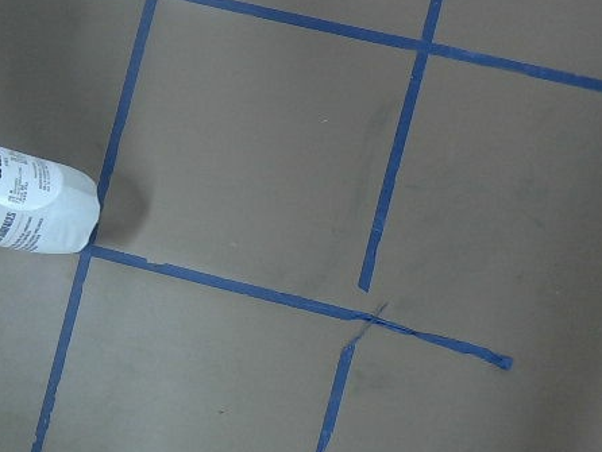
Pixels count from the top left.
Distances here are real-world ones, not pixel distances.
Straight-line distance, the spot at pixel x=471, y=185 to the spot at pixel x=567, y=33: 15.1 centimeters.
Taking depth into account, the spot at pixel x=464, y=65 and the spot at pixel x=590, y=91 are 10.6 centimeters apart.
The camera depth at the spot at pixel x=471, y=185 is 54.0 centimeters.
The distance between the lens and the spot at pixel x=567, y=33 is 54.6 centimeters.
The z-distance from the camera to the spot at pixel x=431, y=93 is 54.7 centimeters.
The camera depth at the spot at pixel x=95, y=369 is 53.9 centimeters.
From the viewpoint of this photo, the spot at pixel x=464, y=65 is 54.8 centimeters away.
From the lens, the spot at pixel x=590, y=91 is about 54.2 centimeters away.
